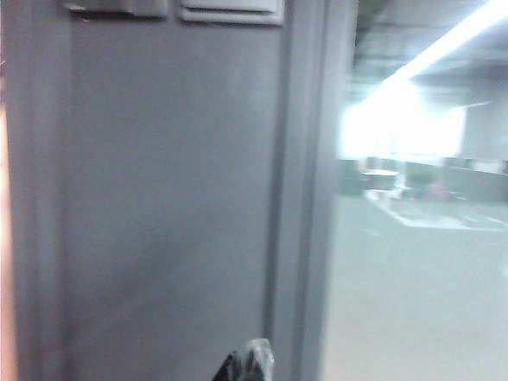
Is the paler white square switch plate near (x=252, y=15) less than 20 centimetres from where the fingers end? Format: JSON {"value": false}
